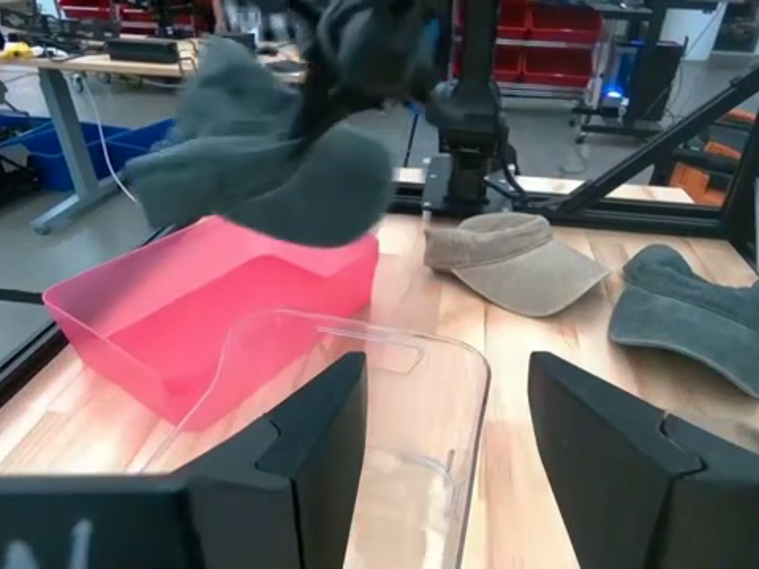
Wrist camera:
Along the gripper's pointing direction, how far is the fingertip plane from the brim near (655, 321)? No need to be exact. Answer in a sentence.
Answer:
For the fingertips to be even with the brim near (655, 321), the arm must advance 344 millimeters.
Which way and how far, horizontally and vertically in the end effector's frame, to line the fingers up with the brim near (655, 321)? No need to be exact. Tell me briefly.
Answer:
You'd move 224 millimeters to the right and 136 millimeters down.
